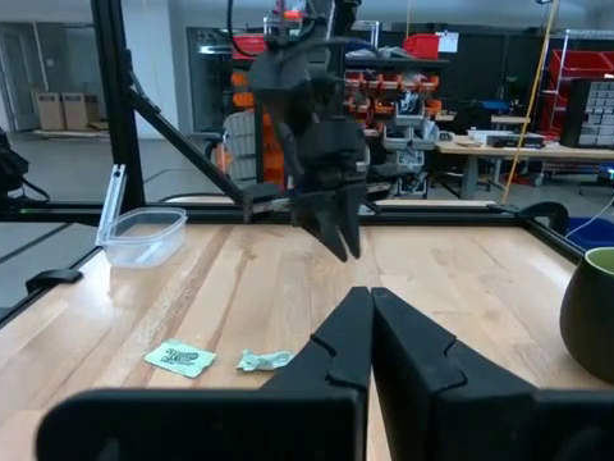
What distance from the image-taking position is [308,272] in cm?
57.2

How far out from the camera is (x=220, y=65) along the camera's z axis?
470.2 centimetres

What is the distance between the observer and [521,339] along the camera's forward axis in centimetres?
42.5

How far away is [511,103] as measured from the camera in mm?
3551

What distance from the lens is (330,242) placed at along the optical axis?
43.1cm

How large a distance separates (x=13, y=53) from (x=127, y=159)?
17.711 feet

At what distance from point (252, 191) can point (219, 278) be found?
0.161m

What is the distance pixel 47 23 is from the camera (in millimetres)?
4728

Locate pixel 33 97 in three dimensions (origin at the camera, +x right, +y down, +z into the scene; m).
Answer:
(-3.173, -1.540, 4.914)

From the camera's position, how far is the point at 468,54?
11.464 feet

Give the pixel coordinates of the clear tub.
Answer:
[146,234]

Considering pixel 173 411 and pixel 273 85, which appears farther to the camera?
pixel 273 85

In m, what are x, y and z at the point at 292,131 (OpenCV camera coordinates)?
(-0.015, -0.102, 0.428)

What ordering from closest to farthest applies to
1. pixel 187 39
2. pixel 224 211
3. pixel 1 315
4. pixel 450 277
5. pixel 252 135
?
pixel 1 315
pixel 450 277
pixel 224 211
pixel 252 135
pixel 187 39

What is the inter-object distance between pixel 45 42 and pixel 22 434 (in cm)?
572.4

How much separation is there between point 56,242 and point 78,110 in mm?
2764

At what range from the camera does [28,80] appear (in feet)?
15.939

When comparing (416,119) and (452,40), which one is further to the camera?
(452,40)
